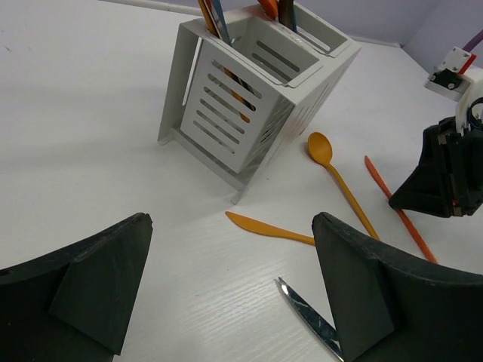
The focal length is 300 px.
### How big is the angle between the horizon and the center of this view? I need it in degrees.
47

